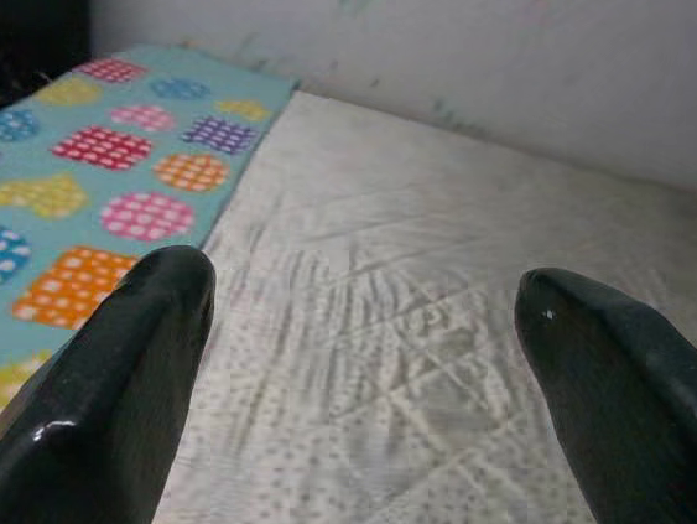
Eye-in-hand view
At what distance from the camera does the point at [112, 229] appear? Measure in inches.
Looks like 27.0 inches.
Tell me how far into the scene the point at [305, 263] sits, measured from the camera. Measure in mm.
It's 737 millimeters away.
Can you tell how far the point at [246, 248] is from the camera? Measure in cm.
It's about 73.0 centimeters away.
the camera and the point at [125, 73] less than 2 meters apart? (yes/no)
Yes.
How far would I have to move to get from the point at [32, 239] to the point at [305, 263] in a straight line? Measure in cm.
approx 35.8 centimeters
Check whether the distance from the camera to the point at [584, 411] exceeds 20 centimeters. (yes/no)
No.
